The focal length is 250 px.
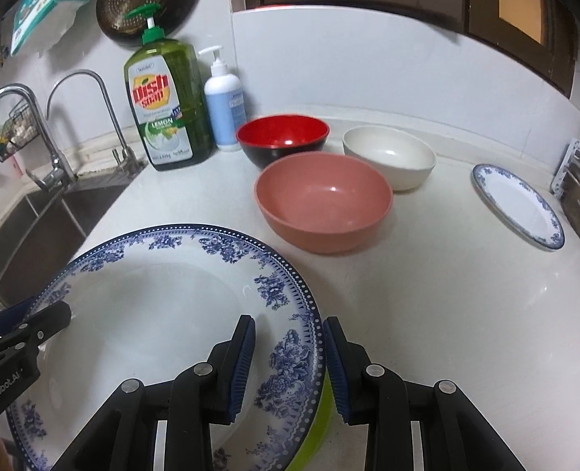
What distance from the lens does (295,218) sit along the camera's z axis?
252 mm

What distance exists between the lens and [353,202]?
256 millimetres

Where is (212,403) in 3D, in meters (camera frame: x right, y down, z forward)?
(-0.023, 0.050, 0.059)

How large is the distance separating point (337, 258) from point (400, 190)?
136mm

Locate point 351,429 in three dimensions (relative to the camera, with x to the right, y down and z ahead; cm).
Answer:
(4.2, 12.8, 12.5)

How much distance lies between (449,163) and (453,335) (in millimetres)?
328

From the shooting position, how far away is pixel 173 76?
265 mm

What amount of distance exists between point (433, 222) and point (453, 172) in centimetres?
16.2

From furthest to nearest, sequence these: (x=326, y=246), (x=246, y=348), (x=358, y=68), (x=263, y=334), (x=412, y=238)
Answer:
(x=358, y=68) > (x=412, y=238) > (x=326, y=246) > (x=263, y=334) > (x=246, y=348)

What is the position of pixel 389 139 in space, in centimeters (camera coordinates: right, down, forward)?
(14.7, -14.5, 33.2)

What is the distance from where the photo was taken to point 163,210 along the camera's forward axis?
0.30 meters

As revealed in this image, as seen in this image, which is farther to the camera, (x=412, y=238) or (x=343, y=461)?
(x=412, y=238)

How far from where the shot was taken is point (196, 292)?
0.15m

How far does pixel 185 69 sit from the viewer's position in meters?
0.27

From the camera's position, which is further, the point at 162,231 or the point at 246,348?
the point at 162,231

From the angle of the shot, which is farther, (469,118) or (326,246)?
(469,118)

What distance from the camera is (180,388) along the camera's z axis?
6.0 centimetres

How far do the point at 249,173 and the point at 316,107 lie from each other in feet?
0.56

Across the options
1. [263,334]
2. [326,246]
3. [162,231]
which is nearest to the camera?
[263,334]

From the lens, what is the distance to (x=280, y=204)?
252 millimetres

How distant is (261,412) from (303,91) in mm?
425

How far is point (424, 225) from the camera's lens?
0.26 metres

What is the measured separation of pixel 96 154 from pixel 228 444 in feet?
2.25
